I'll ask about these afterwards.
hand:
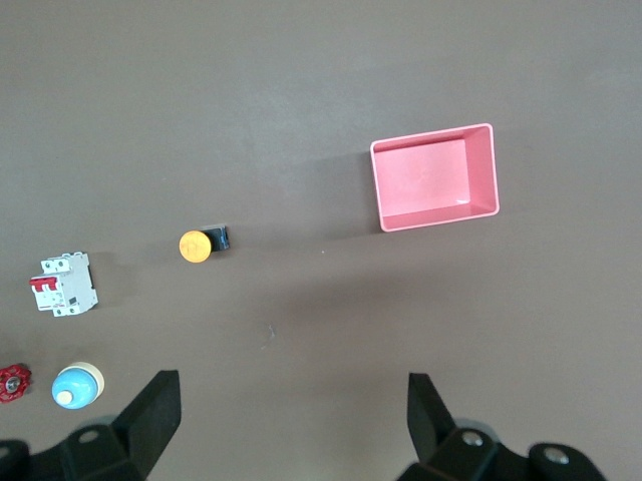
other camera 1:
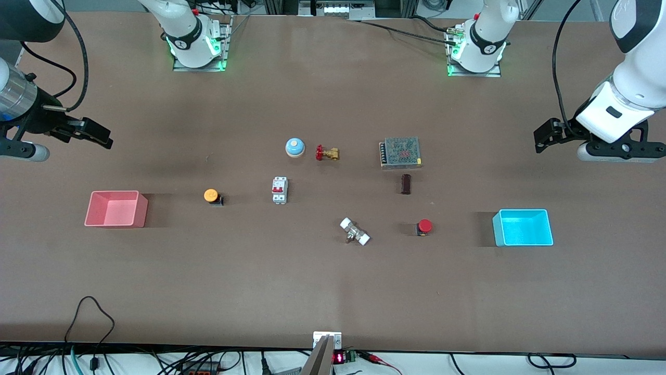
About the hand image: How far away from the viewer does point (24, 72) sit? 49.9 cm.
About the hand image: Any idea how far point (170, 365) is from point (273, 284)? 19.9 cm.
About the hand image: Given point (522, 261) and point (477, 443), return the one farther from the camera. Point (522, 261).
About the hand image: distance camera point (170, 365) 57.0 cm.
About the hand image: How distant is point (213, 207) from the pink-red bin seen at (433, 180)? 30.3 cm.
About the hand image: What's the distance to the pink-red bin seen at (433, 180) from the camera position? 52.6 cm.
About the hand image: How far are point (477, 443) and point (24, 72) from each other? 64.5 cm.
